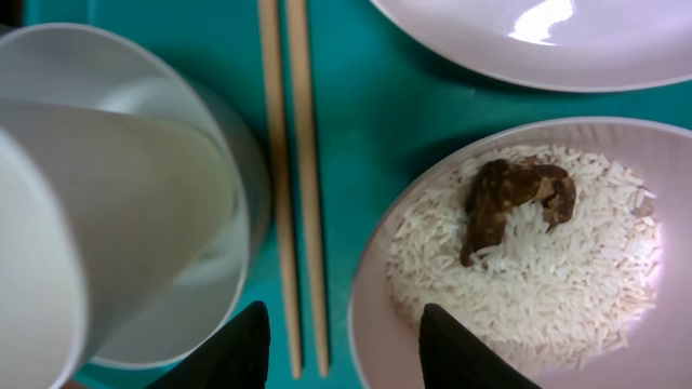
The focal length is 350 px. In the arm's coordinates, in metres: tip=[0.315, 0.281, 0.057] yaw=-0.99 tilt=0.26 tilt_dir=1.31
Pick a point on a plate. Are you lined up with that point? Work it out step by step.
Plate: pixel (650, 145)
Where the gripper would land: (357, 275)
Error right in the picture ≈ 0.080 m
Error up in the picture ≈ 0.047 m
Picture right, in the arm's axes = (cos(yaw), sin(yaw)) = (cos(-0.99), sin(-0.99)) = (0.549, -0.836)
Picture up, in the arm's axes = (-sin(yaw), cos(yaw)) = (0.836, 0.549)
Move = error right × picture right + error up × picture up = 0.080 × (0.549, -0.836) + 0.047 × (0.836, 0.549) = (0.083, -0.041) m
New position = tip + move = (0.315, 0.281) + (0.083, -0.041) = (0.398, 0.240) m
Length of the move = √(0.083² + (-0.041)²) = 0.093 m
Lined up (within 0.02 m)? 0.093 ≥ 0.02, so no
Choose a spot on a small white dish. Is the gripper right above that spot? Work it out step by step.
Small white dish: pixel (558, 44)
Where the gripper would land: (357, 275)
Error right in the picture ≈ 0.064 m
Error up in the picture ≈ 0.078 m
Picture right, in the arm's axes = (cos(yaw), sin(yaw)) = (cos(-0.99), sin(-0.99)) = (0.549, -0.836)
Picture up, in the arm's axes = (-sin(yaw), cos(yaw)) = (0.836, 0.549)
Move = error right × picture right + error up × picture up = 0.064 × (0.549, -0.836) + 0.078 × (0.836, 0.549) = (0.100, -0.011) m
New position = tip + move = (0.315, 0.281) + (0.100, -0.011) = (0.415, 0.270) m
Length of the move = √(0.100² + (-0.011)²) = 0.101 m
Lined up (within 0.02 m)? 0.101 ≥ 0.02, so no
